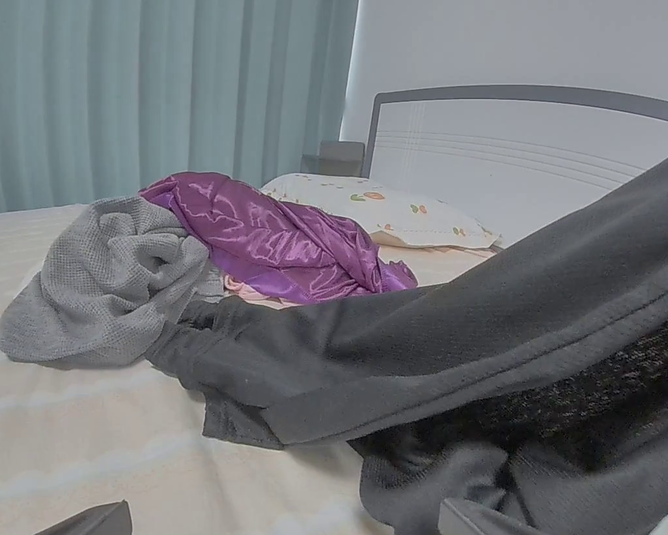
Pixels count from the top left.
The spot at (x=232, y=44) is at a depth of 128 centimeters.
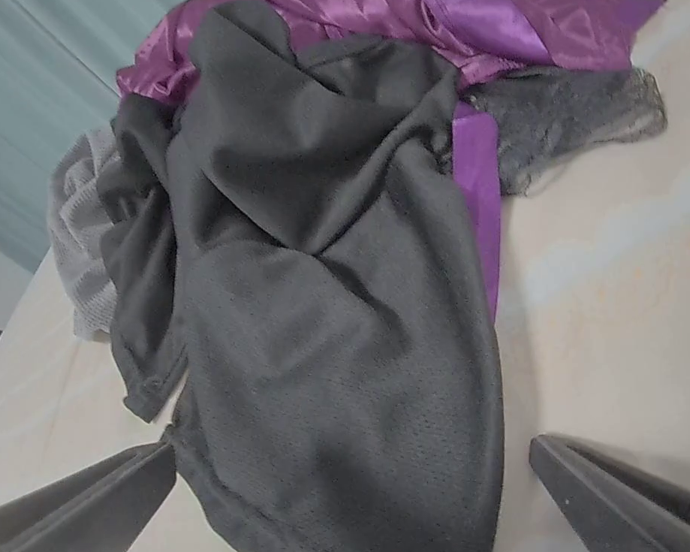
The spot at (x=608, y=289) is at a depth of 10 centimeters.
